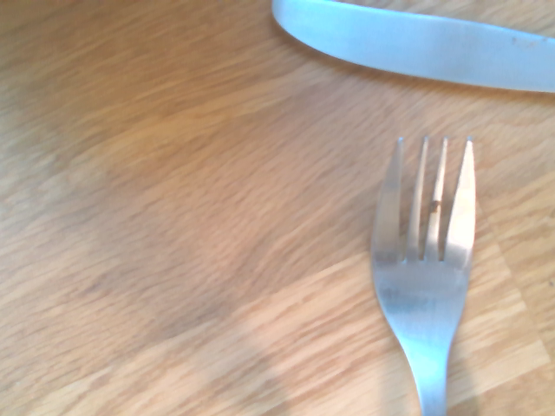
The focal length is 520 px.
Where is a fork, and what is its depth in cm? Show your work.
Position in the image: (421, 292)
Edges: (372, 269), (468, 279)
Apparent size = √((468 − 372)² + (279 − 269)²) = 97 px
Actual size ≈ 2.8 cm
Distance = focal length × actual size ÷ apparent size = 520 × 2.8 ÷ 97 = 15.0 cm
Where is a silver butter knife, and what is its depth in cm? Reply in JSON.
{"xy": [409, 43], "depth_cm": 15.6}
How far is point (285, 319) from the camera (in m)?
0.16
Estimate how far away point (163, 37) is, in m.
0.16
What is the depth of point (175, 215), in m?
0.16
